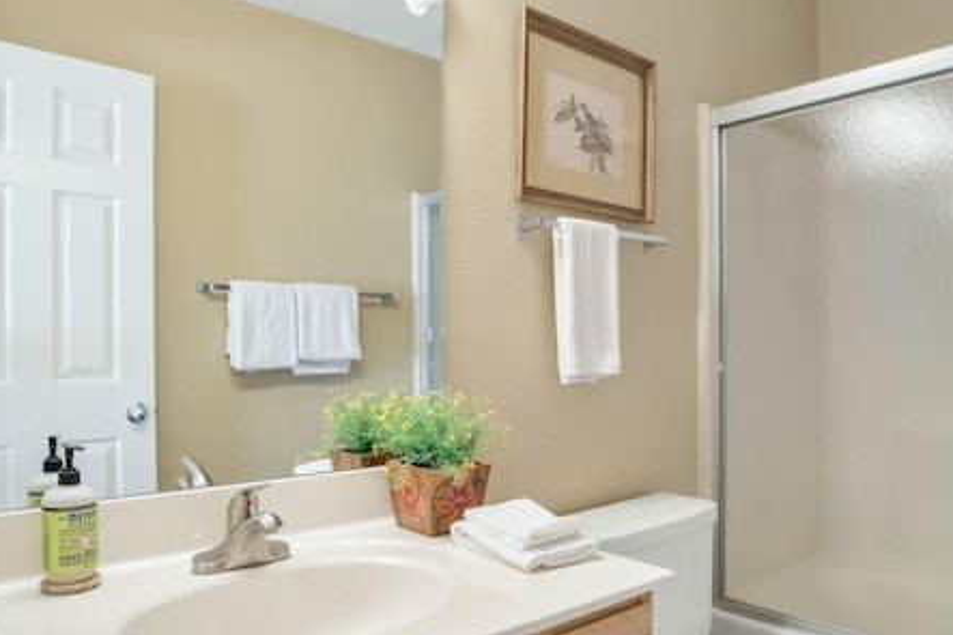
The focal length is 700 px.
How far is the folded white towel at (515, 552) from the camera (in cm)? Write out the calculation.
Endpoints: (450, 534), (598, 552)
Physical span ≈ 23.0 cm
Span in pixels = √((598 - 450)² + (552 - 534)²) = 149 px
Depth = focal length × physical span / span in pixels = 700 × 23.0 / 149 = 108.1 cm
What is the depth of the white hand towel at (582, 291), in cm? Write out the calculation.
Endpoints: (585, 219), (587, 382)
Physical span ≈ 37.6 cm
Span in pixels = √((587 - 585)² + (382 - 219)²) = 163 px
Depth = focal length × physical span / span in pixels = 700 × 37.6 / 163 = 161.5 cm
